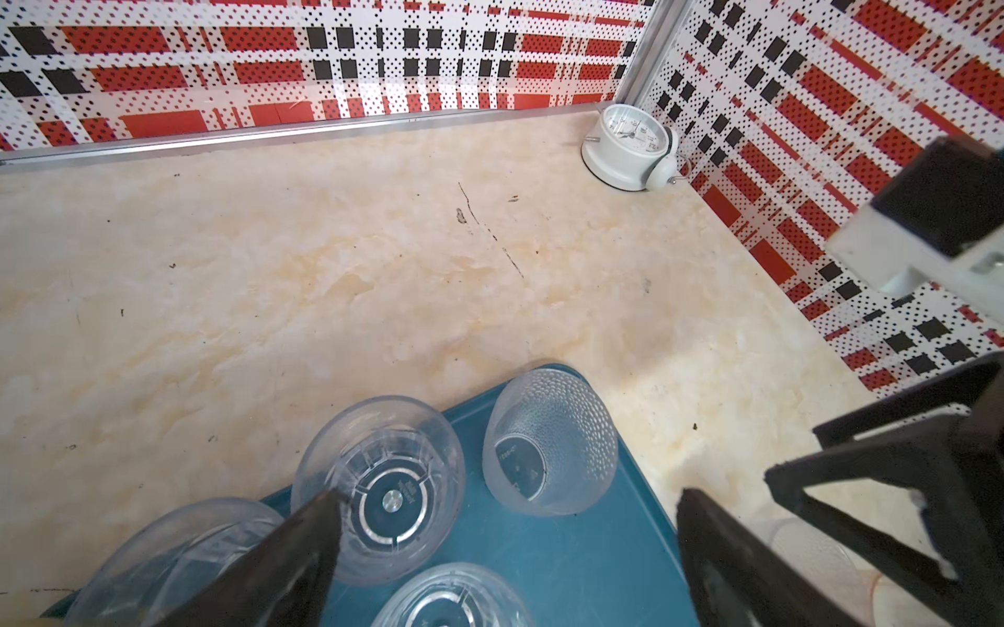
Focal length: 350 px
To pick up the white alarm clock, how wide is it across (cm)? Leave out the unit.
12.4

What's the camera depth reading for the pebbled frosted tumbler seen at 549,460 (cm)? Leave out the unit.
28.9

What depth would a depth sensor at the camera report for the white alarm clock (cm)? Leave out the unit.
46.8

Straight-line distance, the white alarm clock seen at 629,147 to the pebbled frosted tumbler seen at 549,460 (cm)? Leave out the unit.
38.6

